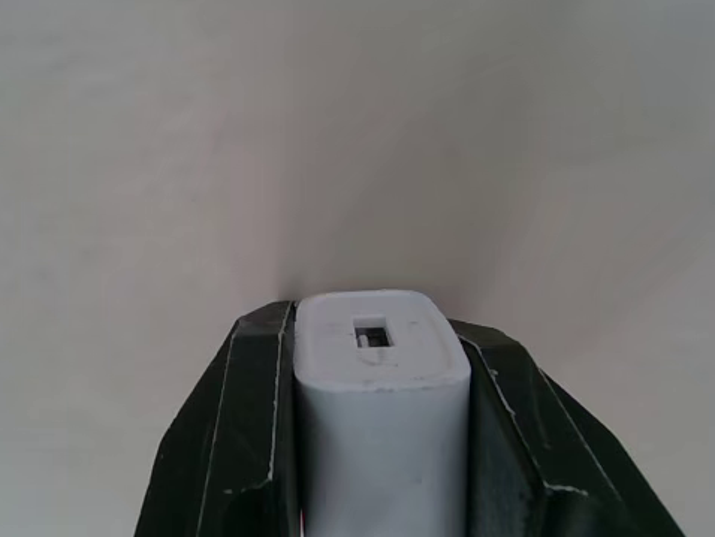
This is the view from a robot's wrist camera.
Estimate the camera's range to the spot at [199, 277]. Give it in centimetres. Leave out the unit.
10.4
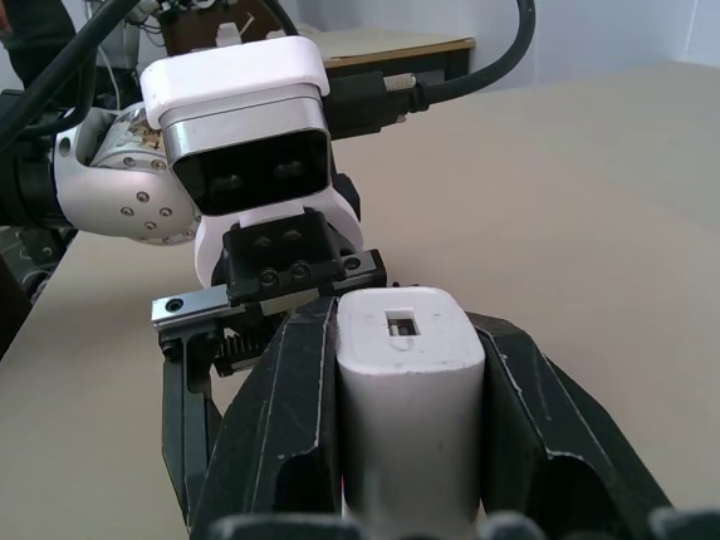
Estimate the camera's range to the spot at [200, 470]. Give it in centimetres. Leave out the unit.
11.8
